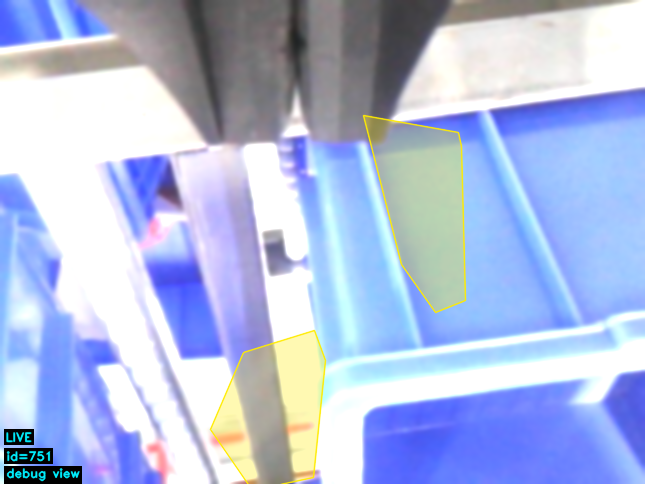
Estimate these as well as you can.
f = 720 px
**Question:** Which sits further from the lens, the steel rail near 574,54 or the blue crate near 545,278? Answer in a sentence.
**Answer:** Of the blue crate near 545,278 and the steel rail near 574,54, the one with the larger depth is the steel rail.

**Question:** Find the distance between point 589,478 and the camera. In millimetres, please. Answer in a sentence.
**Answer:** Point 589,478 lies at roughly 719mm from the camera.

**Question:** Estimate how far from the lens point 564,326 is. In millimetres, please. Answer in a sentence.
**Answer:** The estimated depth of point 564,326 from the camera is 309mm.

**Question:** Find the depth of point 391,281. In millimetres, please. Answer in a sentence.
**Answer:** The picture puts point 391,281 at a depth of 326mm.

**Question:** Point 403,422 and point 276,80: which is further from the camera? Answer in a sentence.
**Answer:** When point 403,422 and point 276,80 are compared by camera distance, the farther is point 403,422.

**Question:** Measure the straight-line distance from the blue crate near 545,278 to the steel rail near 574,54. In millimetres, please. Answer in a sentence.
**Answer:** From the blue crate near 545,278 to the steel rail near 574,54 it is 143mm.

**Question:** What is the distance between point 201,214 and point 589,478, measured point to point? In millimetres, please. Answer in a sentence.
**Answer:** Going straight from point 201,214 to point 589,478 covers 527mm.

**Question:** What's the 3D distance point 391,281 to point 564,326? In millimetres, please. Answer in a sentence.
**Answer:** Measured point to point, point 391,281 and point 564,326 are 76mm apart.

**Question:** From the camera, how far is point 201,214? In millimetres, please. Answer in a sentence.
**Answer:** In this image, the depth of point 201,214 is roughly 399mm.

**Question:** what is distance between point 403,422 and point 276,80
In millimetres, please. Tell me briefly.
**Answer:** Straight-line distance, point 403,422 to point 276,80: 668mm.

